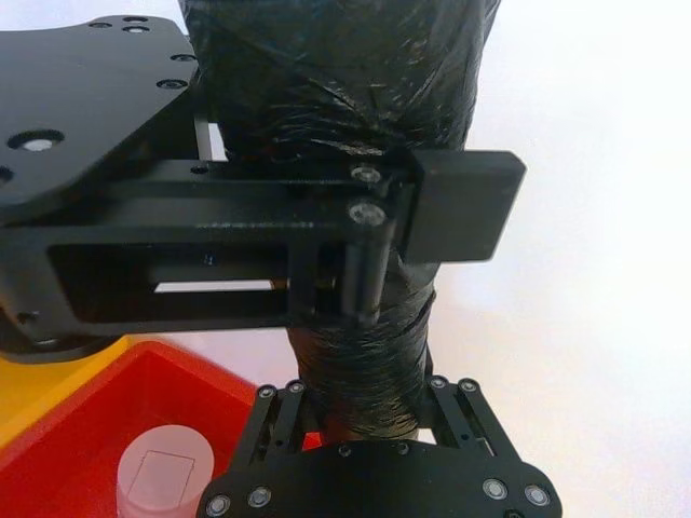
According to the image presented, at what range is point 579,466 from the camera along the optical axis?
0.255 metres

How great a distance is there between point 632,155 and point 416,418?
0.143 metres

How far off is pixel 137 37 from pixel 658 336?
245 millimetres

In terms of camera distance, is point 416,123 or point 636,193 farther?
point 636,193

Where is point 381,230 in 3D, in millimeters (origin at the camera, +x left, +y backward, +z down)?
(-5, -62, -4)

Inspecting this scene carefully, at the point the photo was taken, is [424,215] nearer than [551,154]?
Yes

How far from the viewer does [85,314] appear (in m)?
0.055

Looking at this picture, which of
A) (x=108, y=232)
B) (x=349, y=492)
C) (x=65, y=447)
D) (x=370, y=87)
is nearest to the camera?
(x=108, y=232)

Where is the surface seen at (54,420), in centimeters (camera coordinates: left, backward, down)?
(17.2, -24.7, 9.5)

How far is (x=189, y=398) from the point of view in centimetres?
31.2

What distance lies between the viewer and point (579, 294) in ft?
0.693

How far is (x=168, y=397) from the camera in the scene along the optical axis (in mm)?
318

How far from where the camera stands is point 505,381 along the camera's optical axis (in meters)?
0.248

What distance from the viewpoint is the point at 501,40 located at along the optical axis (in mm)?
179

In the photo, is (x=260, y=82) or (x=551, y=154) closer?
(x=260, y=82)

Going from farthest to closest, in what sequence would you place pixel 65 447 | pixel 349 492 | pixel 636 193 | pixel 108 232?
pixel 65 447, pixel 636 193, pixel 349 492, pixel 108 232

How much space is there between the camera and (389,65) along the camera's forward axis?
68mm

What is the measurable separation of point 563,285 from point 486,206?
0.552 ft

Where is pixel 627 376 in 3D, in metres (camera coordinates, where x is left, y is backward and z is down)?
(-0.147, -0.220, 0.061)

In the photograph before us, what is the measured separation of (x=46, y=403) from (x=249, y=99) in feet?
0.889

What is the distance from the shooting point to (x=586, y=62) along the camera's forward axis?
0.171 metres

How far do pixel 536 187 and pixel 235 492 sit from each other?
0.175 meters
